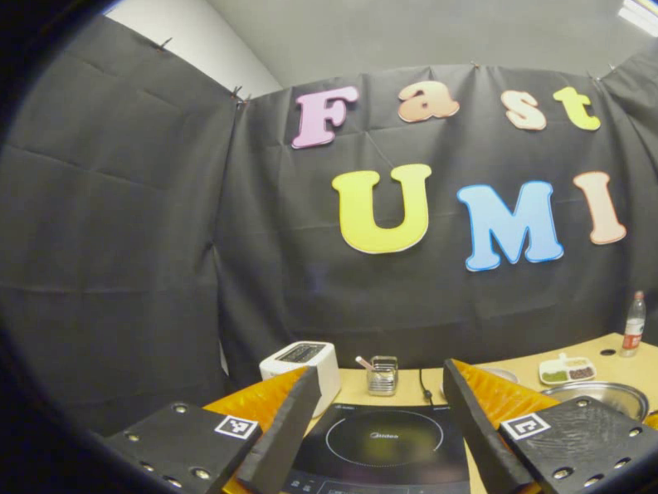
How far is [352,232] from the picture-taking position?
2.991 feet

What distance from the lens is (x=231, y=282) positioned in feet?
3.343

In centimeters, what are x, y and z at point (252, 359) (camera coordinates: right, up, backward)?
(-32.7, -50.8, -95.1)

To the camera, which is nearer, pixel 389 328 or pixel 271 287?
pixel 389 328

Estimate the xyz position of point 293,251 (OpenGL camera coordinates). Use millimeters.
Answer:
(-134, -18, -979)

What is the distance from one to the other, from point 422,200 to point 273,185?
595 millimetres

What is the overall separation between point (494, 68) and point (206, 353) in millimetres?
1820

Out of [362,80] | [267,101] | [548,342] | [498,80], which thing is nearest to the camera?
[548,342]

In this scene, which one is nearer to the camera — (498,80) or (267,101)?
(498,80)

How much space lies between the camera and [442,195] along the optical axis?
824mm

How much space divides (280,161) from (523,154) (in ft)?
3.219

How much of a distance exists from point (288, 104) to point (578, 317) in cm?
163.4

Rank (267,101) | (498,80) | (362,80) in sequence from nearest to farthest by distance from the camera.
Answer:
1. (498,80)
2. (362,80)
3. (267,101)

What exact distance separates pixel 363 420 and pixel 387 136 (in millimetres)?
1028

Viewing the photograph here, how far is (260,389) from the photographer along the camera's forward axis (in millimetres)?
119

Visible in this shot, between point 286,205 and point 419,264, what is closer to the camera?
point 419,264

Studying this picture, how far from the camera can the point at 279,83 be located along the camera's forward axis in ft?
7.339

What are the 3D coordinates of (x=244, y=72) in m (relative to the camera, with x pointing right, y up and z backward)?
(-0.811, 1.606, -1.688)

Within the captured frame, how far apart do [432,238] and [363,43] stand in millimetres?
2170

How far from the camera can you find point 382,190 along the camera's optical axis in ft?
2.948

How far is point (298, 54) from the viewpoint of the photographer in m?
1.853

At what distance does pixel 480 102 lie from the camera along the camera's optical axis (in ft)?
2.606

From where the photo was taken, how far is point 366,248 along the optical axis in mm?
893
